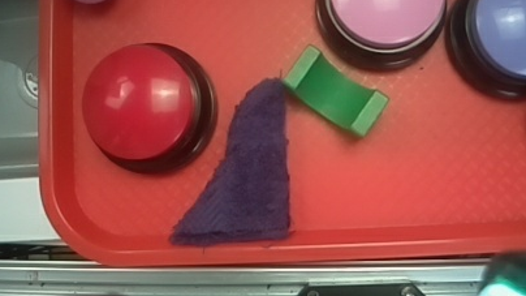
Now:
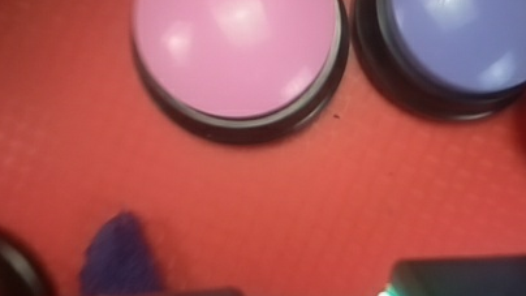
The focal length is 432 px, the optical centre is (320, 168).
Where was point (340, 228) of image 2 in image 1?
[401, 136]
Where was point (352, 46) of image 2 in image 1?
[443, 30]
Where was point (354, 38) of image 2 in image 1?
[447, 26]
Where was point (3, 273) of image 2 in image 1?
[202, 85]
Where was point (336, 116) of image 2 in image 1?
[421, 68]
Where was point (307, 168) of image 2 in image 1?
[393, 93]
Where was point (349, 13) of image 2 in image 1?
[448, 11]
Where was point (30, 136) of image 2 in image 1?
[238, 18]
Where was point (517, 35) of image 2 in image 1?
out of view
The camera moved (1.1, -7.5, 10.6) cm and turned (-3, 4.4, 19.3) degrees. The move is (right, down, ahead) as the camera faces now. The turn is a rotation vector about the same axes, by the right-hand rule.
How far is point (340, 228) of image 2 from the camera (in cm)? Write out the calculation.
Match in image 1: (401, 136)
Lens distortion: small
Corrected for the turn = (401, 136) rotated by (3, -4.4, -19.3) degrees = (349, 95)
Parallax in y = 95 - 228 = -133 px
Pixels from centre = 95 - 168 = -73 px
Depth = (focal length * move down - pixels from centre * move ahead) / parallax = (432 * (-7.5) - (-73) * 10.6) / (-133) = (-3240 - (-773.8)) / (-133) = -2466.2 / (-133) = 18.5 cm
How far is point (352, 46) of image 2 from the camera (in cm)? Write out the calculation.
Match in image 1: (443, 30)
Lens distortion: small
Corrected for the turn = (443, 30) rotated by (3, -4.4, -19.3) degrees = (354, -21)
Parallax in y = -21 - 46 = -67 px
Pixels from centre = -21 - 168 = -189 px
Depth = (focal length * move down - pixels from centre * move ahead) / parallax = (432 * (-7.5) - (-189) * 10.6) / (-67) = (-3240 - (-2003.4)) / (-67) = -1236.6 / (-67) = 18.5 cm
